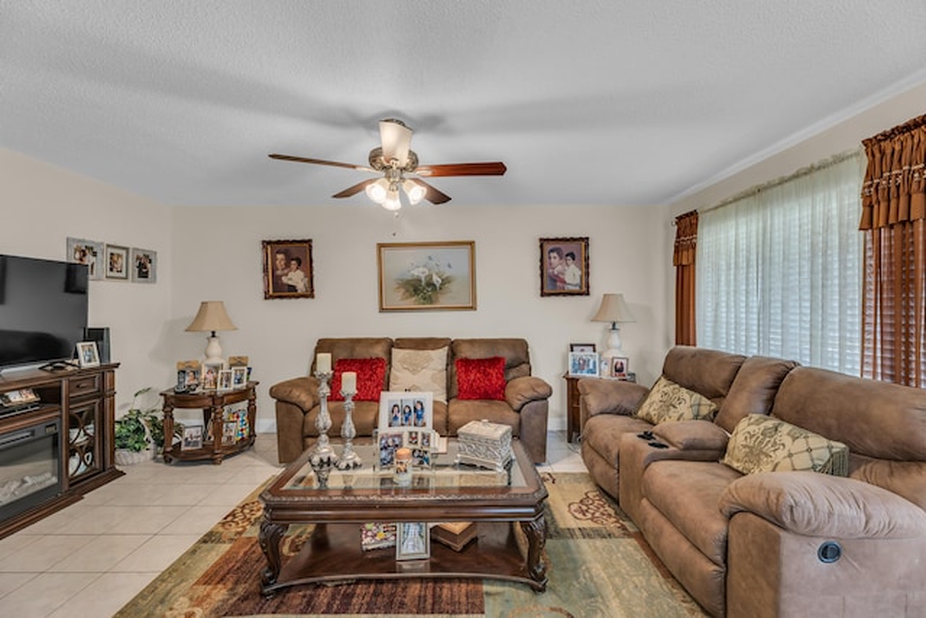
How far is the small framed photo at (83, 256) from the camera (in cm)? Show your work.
Endpoints: (91, 240), (91, 279)
True size ≈ 32.3 cm
Apparent size = 279 − 240 = 39 px
Focal length ≈ 440 px
Depth = focal length × true size / apparent size = 440 × 32.3 / 39 = 364.4 cm
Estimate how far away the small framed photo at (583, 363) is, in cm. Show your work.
Endpoints: (568, 364), (599, 364)
True size ≈ 30.6 cm
Apparent size = 599 − 568 = 31 px
Depth = focal length × true size / apparent size = 440 × 30.6 / 31 = 434.3 cm
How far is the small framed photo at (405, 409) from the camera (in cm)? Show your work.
Endpoints: (379, 410), (432, 410)
True size ≈ 31.4 cm
Apparent size = 432 − 379 = 53 px
Depth = focal length × true size / apparent size = 440 × 31.4 / 53 = 260.7 cm
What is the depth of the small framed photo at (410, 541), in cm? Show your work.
Endpoints: (412, 522), (412, 560)
True size ≈ 19.0 cm
Apparent size = 560 − 522 = 38 px
Depth = focal length × true size / apparent size = 440 × 19.0 / 38 = 220.0 cm
